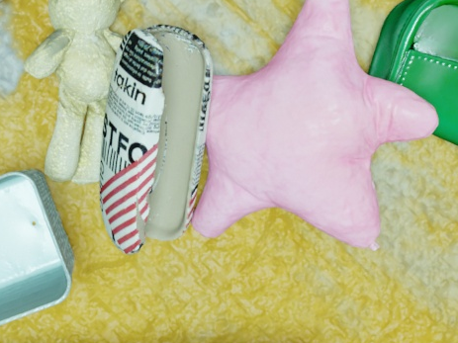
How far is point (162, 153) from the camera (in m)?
0.604
